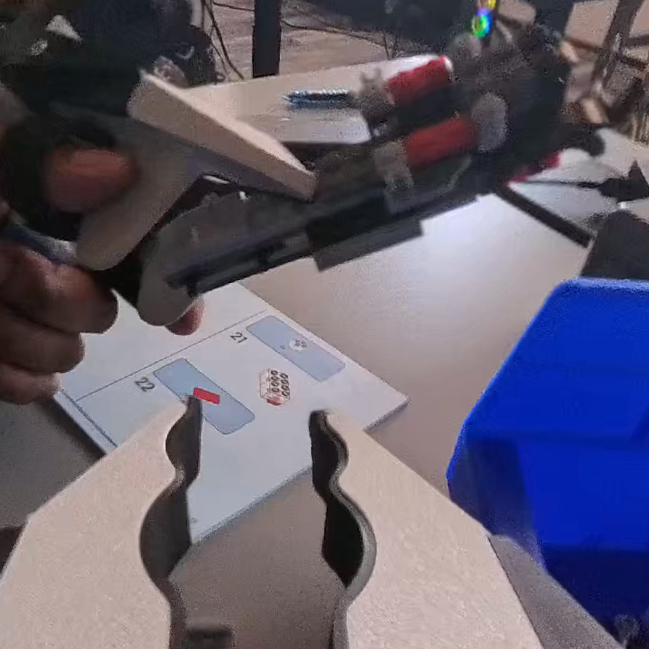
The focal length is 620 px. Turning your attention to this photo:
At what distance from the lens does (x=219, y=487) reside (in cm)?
23.7

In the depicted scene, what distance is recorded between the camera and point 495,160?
0.185m

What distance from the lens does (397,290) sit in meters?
0.372

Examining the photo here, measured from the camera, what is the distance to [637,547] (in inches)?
9.02

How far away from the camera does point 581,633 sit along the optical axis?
0.076 m

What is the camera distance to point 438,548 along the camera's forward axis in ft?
0.294

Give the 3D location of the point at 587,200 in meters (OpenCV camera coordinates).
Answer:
(0.181, -0.074, 0.491)

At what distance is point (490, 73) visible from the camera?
17.9 centimetres

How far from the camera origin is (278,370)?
0.302 metres

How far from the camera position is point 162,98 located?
0.202m
